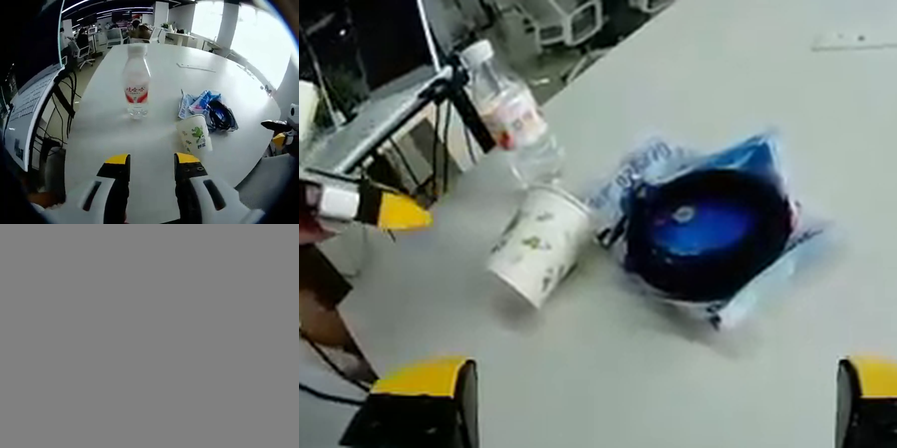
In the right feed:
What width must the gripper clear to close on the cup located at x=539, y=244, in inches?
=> 2.2
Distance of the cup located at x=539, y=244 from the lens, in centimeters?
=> 29.5
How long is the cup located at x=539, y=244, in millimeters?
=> 85
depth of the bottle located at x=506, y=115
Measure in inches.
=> 15.6
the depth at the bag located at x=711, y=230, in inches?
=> 11.1
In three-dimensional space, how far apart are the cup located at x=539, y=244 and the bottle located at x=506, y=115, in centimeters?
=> 15.9
